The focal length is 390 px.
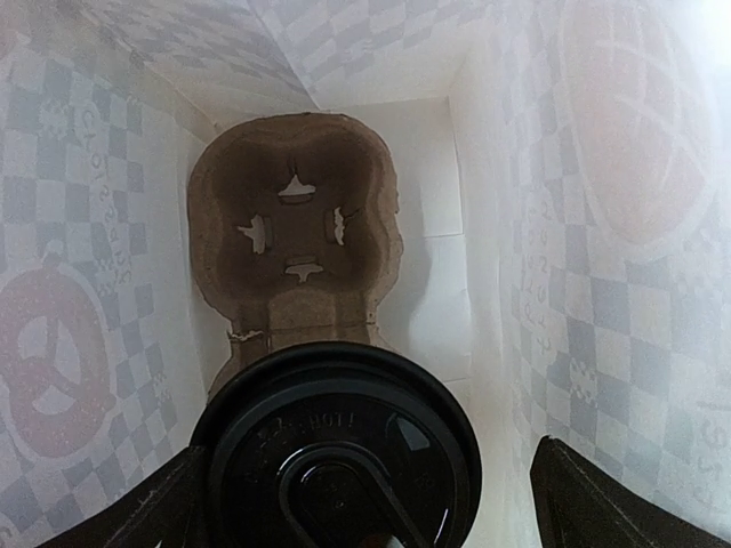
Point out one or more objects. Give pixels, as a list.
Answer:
- brown cardboard carrier [292,227]
- round black lid [338,451]

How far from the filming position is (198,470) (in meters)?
0.086

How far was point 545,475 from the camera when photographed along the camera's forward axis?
85mm

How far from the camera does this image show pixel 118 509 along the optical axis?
0.058 metres

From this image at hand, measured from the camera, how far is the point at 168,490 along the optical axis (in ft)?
0.229

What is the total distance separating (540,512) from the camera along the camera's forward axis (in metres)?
0.084
